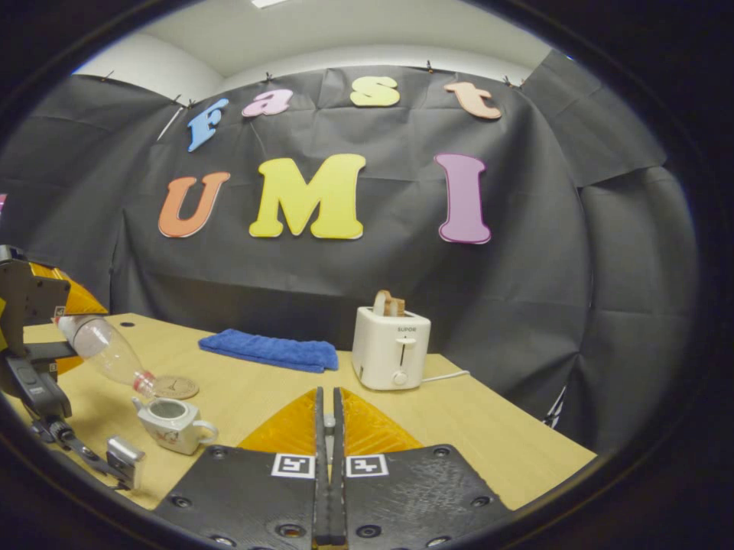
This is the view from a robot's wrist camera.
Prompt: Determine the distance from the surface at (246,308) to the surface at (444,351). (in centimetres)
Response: 62.9

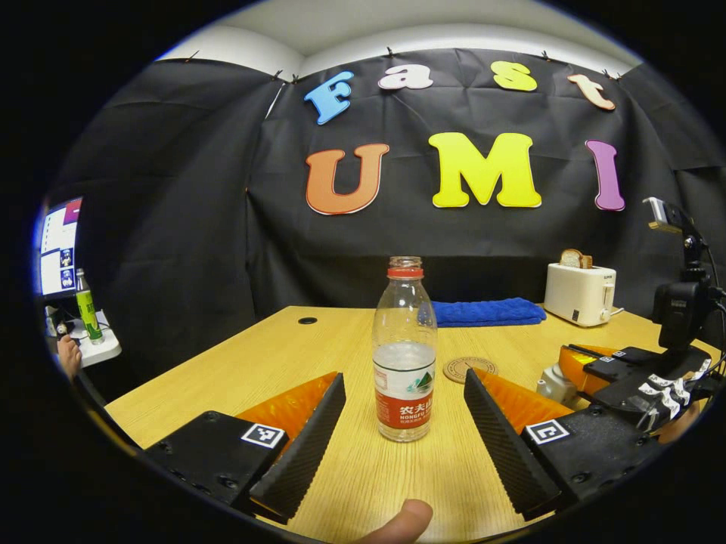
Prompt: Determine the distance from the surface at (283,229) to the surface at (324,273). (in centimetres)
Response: 22.7

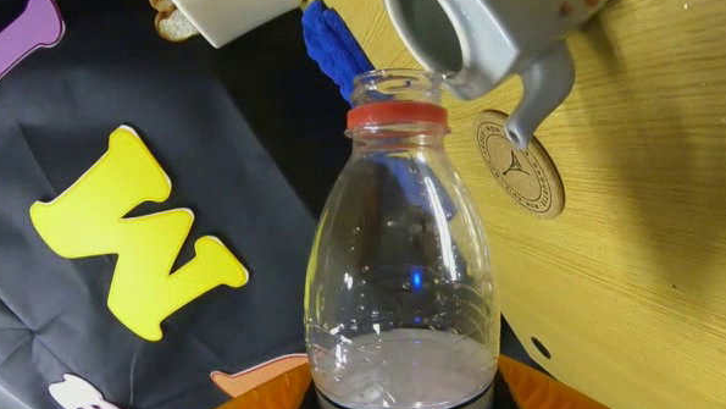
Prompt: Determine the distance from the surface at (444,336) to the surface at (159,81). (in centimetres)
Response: 59.5

